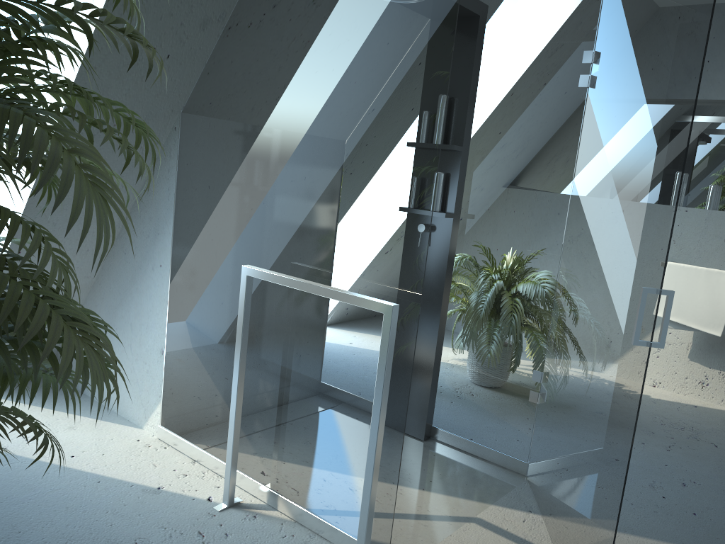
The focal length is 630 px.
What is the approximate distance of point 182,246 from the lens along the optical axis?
251 centimetres

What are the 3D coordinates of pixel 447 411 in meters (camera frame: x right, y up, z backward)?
(0.40, -0.65, -2.94)

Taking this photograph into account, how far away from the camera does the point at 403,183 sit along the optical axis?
182 centimetres

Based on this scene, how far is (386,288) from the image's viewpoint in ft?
6.15

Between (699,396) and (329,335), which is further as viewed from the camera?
(699,396)

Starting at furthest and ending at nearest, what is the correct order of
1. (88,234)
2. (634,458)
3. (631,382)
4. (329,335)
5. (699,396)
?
1. (699,396)
2. (634,458)
3. (88,234)
4. (329,335)
5. (631,382)

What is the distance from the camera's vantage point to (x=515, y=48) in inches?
104

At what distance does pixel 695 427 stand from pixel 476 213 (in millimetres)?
1952

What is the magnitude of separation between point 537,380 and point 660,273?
3.84 ft

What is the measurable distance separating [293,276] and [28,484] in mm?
1198

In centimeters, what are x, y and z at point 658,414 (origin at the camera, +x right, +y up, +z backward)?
(175, -84, -372)

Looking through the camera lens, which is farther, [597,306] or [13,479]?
[13,479]

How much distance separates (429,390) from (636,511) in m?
0.98

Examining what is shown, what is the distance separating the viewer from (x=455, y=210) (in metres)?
2.81

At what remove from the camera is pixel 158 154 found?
2579 millimetres

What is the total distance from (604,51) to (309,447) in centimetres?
177

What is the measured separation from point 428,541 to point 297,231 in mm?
1142

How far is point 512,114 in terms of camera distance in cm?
267

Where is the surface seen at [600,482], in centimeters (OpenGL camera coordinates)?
(69, -61, -182)

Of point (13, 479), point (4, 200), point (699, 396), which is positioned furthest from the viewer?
point (699, 396)

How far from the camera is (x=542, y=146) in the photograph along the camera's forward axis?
2591mm

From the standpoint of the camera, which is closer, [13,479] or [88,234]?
[13,479]

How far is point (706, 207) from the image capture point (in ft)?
13.3
